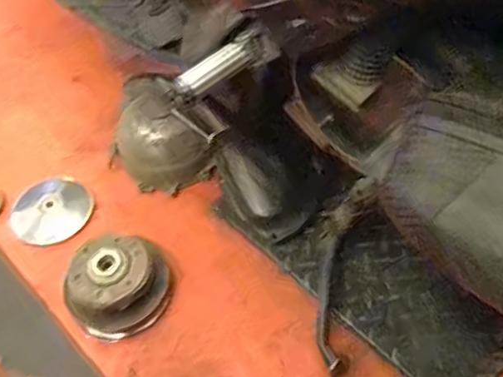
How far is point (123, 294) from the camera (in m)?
0.711
